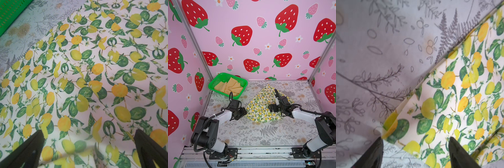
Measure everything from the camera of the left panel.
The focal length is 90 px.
Looking from the camera, how much further away is point (58, 9) than point (79, 76)? Tell me briefly.
I'd say 6.7 centimeters.
camera to point (57, 118) distance pls
Tell me briefly.
Roughly 18.5 centimeters.
For this image, determine the depth of point (138, 8). Tell me briefly.
About 19.3 centimeters.
What distance is point (27, 114) from the camera at? Tell me briefly.
Roughly 20.5 centimeters.
Let me know whether point (43, 95) is farther from the camera than 10 centimeters.
yes
Depth to point (102, 62), please. Tell me briefly.
18.7 centimeters, roughly.
